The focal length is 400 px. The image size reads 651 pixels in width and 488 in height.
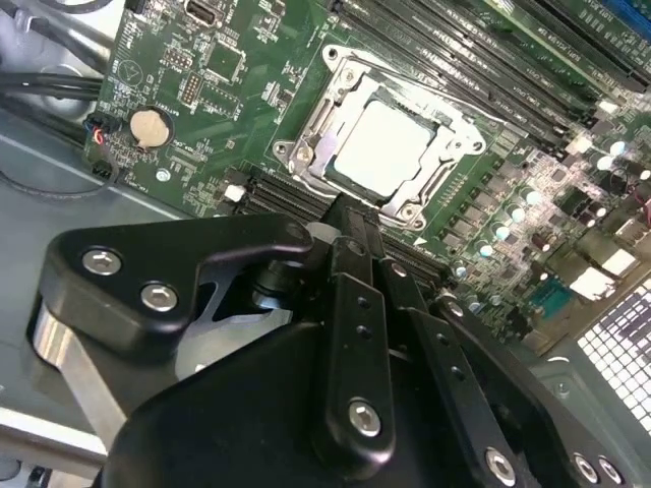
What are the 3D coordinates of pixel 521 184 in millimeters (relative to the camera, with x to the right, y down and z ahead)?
(117, -34, 238)

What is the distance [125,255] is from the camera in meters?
0.077

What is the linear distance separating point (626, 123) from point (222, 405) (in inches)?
10.19

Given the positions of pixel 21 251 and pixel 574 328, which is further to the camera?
pixel 574 328

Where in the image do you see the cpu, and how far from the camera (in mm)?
(381,150), 219 mm

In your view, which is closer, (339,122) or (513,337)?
(339,122)

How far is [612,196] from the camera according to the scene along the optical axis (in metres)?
0.240

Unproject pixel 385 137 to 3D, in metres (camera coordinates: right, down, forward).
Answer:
(0.033, -0.055, 0.215)

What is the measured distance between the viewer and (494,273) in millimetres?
269

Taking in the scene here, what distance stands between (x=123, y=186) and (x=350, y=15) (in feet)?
0.512

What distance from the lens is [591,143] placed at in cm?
22.6

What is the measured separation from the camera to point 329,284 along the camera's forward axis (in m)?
0.103

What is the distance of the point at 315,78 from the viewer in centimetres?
20.8

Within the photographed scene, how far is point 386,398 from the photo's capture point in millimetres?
71

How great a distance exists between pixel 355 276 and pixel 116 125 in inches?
6.84

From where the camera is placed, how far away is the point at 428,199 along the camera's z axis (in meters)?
0.237

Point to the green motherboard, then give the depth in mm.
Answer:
(202, 62), 204 mm

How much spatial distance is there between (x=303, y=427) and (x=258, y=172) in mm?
180

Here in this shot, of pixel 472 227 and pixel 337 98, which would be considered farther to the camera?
pixel 472 227
